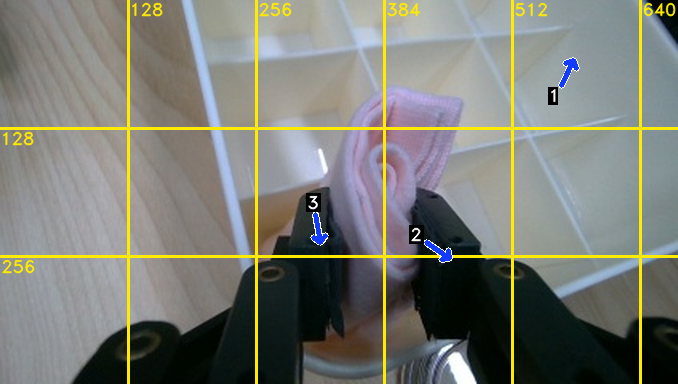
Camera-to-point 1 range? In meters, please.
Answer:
0.189
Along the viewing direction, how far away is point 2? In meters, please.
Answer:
0.069
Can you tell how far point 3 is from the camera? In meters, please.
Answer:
0.071
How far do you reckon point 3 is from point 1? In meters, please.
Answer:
0.195
